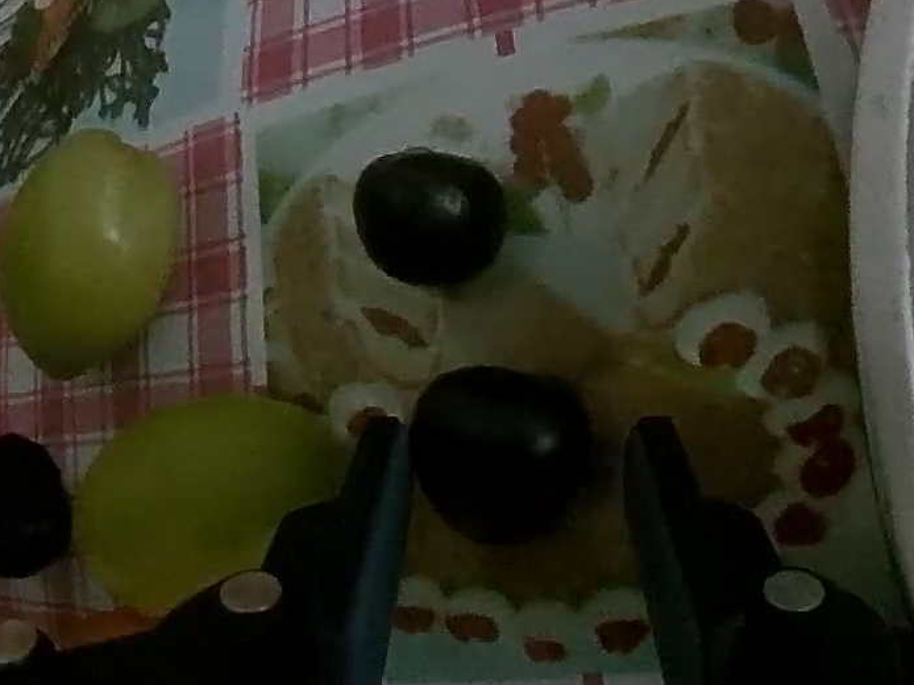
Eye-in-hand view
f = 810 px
How wide is the dark fruit at <430, 211>, for grasping purposes? Reply in plain English. The true width of the dark fruit at <430, 211> is 0.026 m.
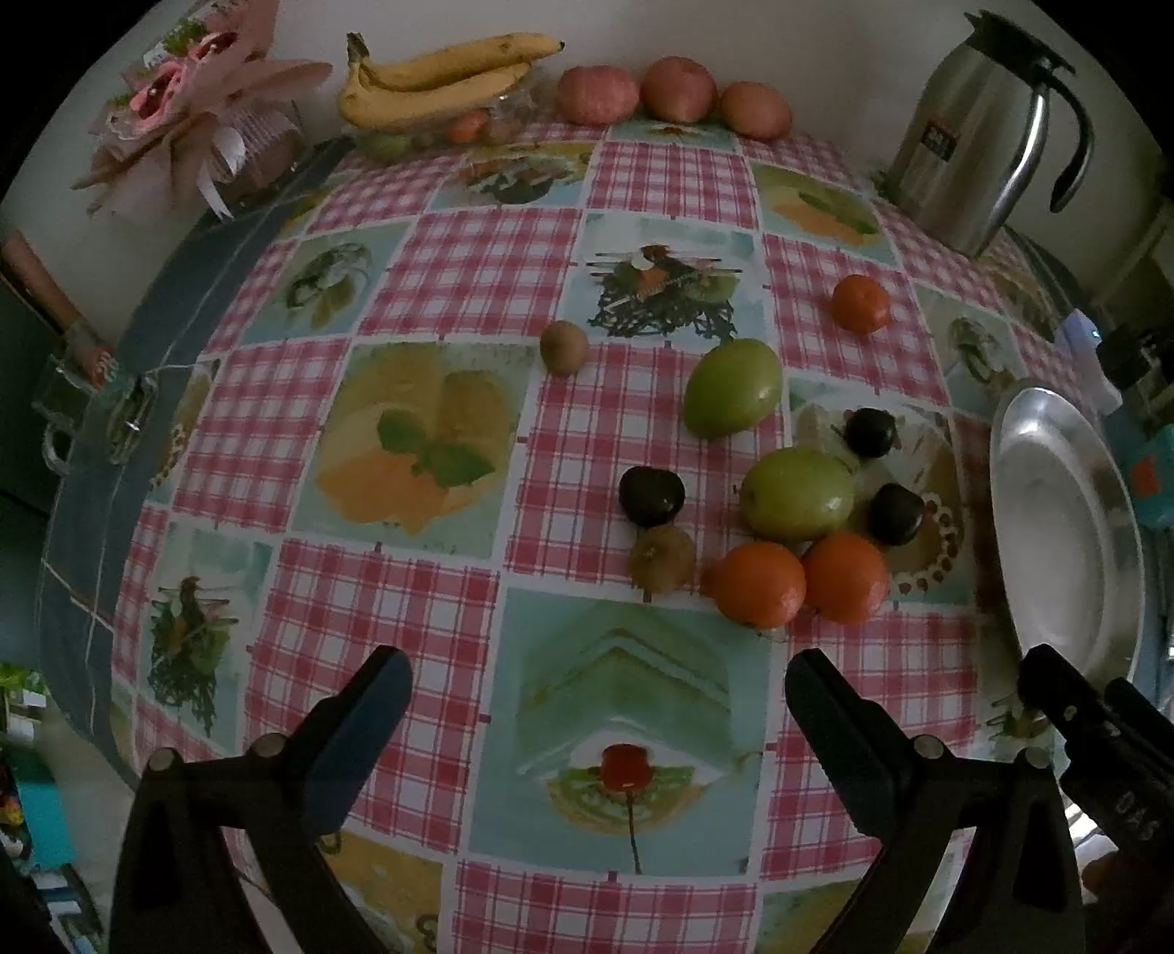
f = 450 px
How wide is the brown kiwi at <662, 558>, for grasping purposes? Reply in plain English. The true width of the brown kiwi at <662, 558> is 0.027 m.
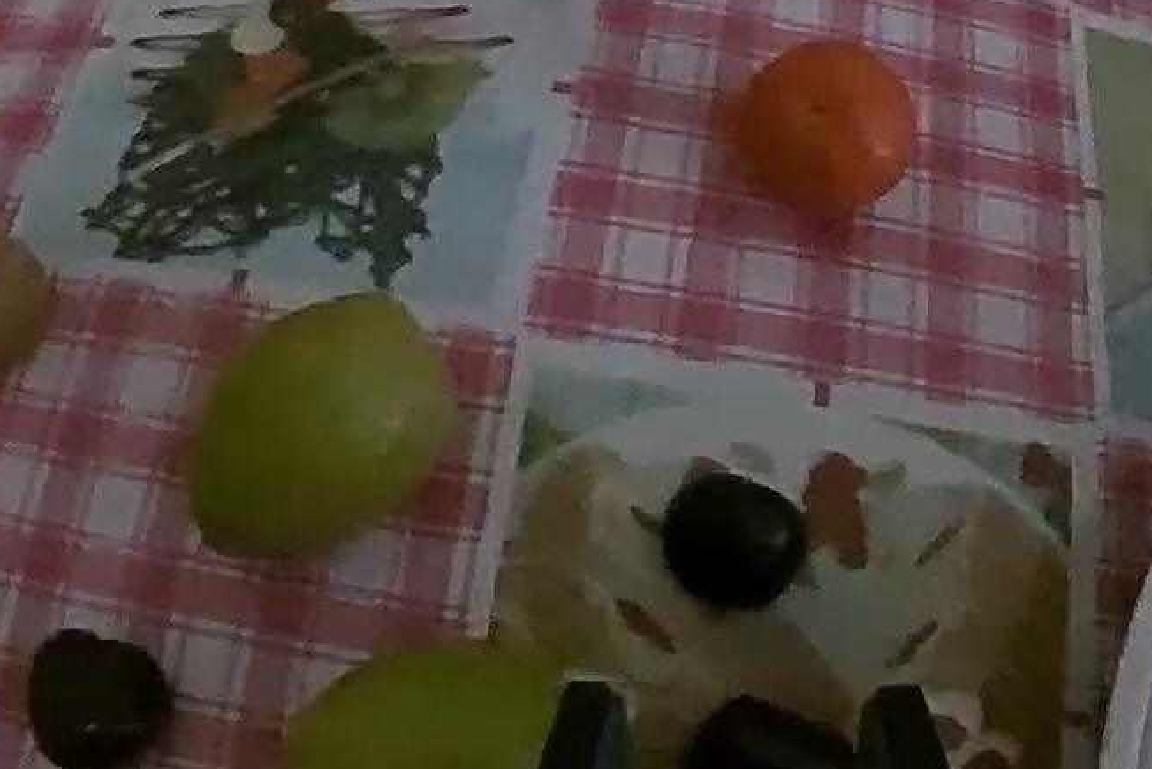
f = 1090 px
How wide is the tangerine at <824, 128>, for grasping purposes? Reply in plain English. The true width of the tangerine at <824, 128> is 0.038 m.
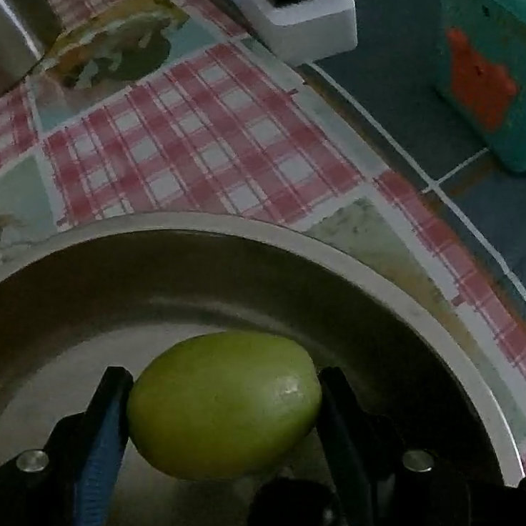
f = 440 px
How wide is the green mango at <219, 404>, for grasping purposes? Reply in plain English. The true width of the green mango at <219, 404> is 0.048 m.
